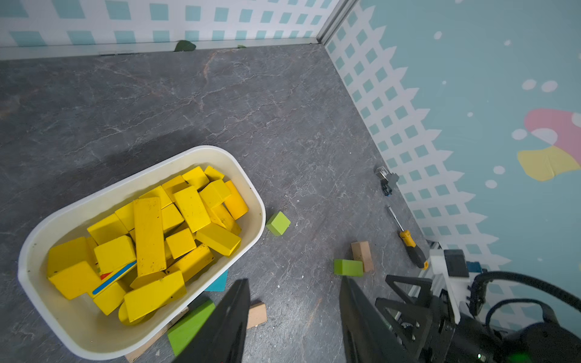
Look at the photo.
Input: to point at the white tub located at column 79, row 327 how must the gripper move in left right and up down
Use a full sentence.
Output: Before approaching the white tub located at column 79, row 327, the arm must first move 0.220 m left and 0.136 m down.
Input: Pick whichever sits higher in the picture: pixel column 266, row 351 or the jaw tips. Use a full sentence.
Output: The jaw tips are higher in the picture.
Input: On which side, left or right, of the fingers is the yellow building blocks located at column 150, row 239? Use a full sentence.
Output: Relative to the gripper, the yellow building blocks located at column 150, row 239 is on the left.
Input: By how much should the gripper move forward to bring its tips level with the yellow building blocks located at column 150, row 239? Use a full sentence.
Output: The forward offset of the yellow building blocks located at column 150, row 239 from the gripper's fingertips along the approach axis is 0.137 m.
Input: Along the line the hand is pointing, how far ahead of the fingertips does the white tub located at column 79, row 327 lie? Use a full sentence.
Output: Depth-wise, along the approach, the white tub located at column 79, row 327 lies in front of the fingers by 0.059 m.
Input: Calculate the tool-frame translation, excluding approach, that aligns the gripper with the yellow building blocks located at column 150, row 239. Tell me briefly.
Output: The gripper should go 0.184 m left and 0.099 m down.
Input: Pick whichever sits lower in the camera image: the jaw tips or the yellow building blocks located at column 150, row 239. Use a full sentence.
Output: The jaw tips are lower in the camera image.
